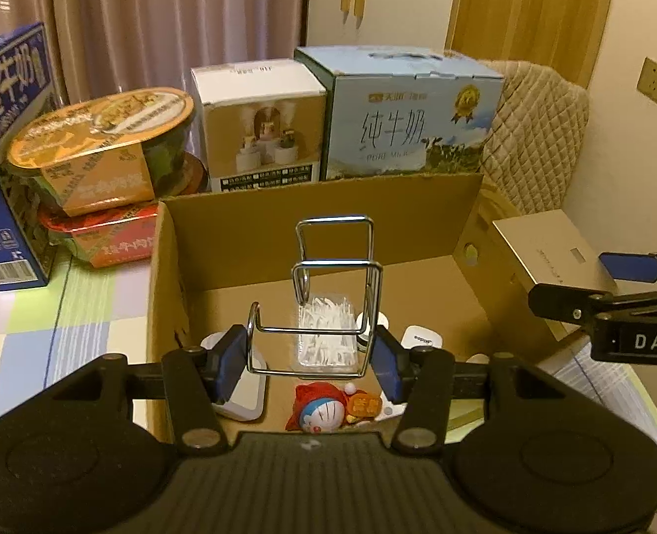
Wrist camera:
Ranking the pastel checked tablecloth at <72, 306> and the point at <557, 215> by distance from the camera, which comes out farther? The pastel checked tablecloth at <72, 306>
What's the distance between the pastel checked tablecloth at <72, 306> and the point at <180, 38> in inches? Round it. 41 inches
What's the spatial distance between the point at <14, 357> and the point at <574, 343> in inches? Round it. 21 inches
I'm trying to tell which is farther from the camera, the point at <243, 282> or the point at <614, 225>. The point at <614, 225>
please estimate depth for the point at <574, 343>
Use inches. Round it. 9 inches
